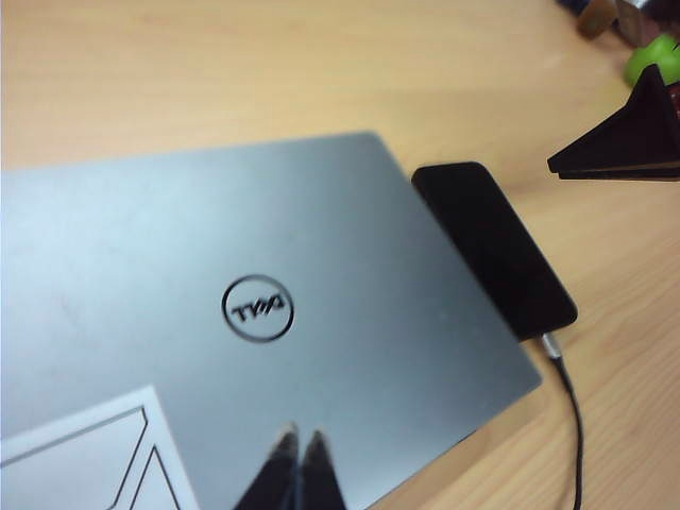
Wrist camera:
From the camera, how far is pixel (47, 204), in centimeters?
Maybe 24.6 centimeters.

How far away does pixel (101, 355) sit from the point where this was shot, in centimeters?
Roughly 21.9 centimeters.

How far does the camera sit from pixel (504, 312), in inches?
Its depth is about 13.6 inches.

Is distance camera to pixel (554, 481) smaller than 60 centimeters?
Yes

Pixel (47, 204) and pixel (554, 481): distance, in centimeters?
They're about 33.3 centimeters apart.

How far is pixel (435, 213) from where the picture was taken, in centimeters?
Close to 38.5 centimeters.

